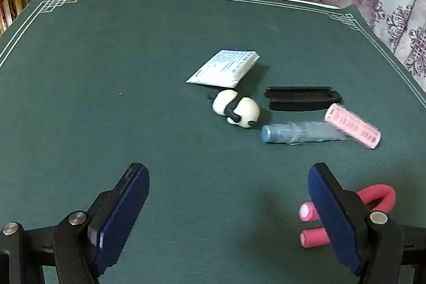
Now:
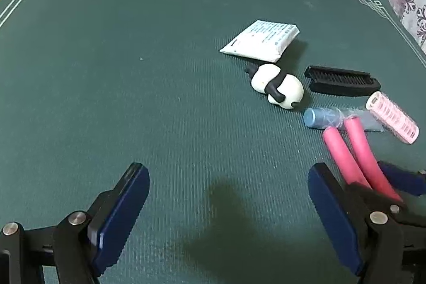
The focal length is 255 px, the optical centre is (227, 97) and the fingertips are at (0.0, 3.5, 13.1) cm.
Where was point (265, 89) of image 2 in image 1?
[224, 112]
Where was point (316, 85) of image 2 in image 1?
[274, 103]
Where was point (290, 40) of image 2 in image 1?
[249, 66]
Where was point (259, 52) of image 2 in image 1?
[219, 80]
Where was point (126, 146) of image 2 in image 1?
[110, 167]
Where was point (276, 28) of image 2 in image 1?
[236, 57]
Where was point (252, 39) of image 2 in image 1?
[214, 69]
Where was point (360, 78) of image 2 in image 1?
[320, 92]
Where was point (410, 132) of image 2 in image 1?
[370, 137]
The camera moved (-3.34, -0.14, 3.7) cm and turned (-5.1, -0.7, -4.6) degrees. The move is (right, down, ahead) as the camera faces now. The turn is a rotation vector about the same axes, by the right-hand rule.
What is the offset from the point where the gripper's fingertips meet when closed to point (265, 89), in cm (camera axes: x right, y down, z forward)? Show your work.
In image 1: (224, 112)
Lens distortion: small
Corrected for the turn = (224, 112) rotated by (5.1, 0.7, 4.6) degrees = (227, 89)
Shift in x = 227 - 265 = -38 px
Pixels from centre = 227 - 227 = 0 px
Depth = (focal length × move right - pixels from centre × move ahead) / shift = (255 × (-3.34) - 0 × 3.7) / (-38) = (-851.7 - 0) / (-38) = -851.7 / (-38) = 22.4 cm
Right of the camera = (x - centre x) × depth / focal length = (265 - 227) × 22.4 / 255 = 3.3 cm
Down from the camera = (y - centre y) × depth / focal length = (89 - 97) × 22.4 / 255 = -0.7 cm
Offset = (right, down, depth) - fingertips = (3.3, -0.7, 22.4) - (0.0, 3.5, 13.1) = (3.3, -4.2, 9.3) cm
If I closed now, would that point be between the fingertips? no
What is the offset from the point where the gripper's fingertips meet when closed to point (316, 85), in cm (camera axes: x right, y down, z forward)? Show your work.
In image 1: (274, 103)
Lens distortion: too large to triangulate
Depth by eye ≈ 25.1 cm
Right of the camera ≈ 9.1 cm
Down from the camera ≈ -1.3 cm
Offset = (right, down, depth) - fingertips = (9.1, -1.3, 25.1) - (0.0, 3.5, 13.1) = (9.1, -4.8, 12.0) cm
If I closed now, would that point be between the fingertips? no
